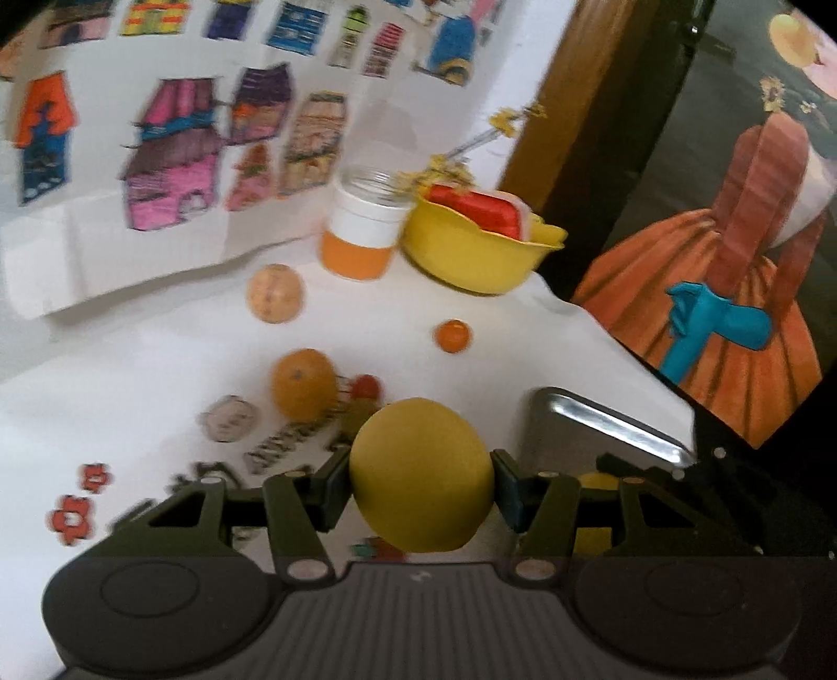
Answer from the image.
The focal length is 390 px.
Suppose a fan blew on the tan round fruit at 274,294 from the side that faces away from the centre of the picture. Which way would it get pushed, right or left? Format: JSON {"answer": "right"}
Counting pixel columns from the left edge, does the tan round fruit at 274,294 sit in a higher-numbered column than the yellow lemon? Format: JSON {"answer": "no"}
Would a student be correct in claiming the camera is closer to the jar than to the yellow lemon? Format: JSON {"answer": "no"}
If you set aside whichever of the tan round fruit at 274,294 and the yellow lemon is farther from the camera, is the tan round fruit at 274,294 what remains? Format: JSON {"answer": "no"}
